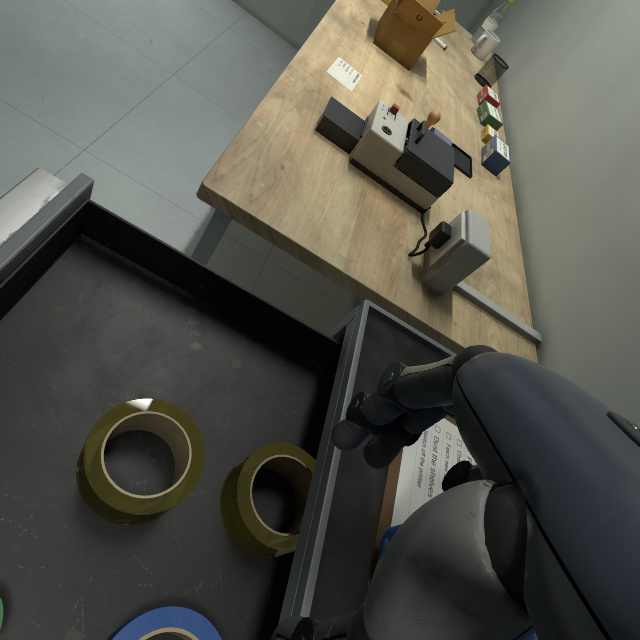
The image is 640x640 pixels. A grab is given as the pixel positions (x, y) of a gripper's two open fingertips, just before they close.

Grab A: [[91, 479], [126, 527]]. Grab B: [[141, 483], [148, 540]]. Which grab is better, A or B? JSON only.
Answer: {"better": "B", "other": "too_narrow"}

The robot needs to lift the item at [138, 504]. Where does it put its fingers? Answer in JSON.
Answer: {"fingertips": [[85, 421], [119, 446]]}

